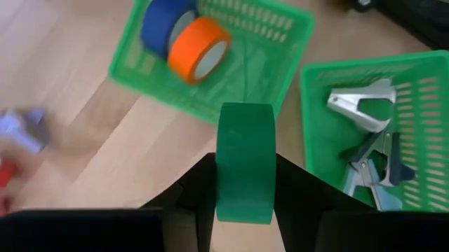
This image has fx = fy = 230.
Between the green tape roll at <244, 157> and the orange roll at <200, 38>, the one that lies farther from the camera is the orange roll.
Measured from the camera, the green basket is 24 centimeters away.
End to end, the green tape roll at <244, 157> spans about 6 centimeters.
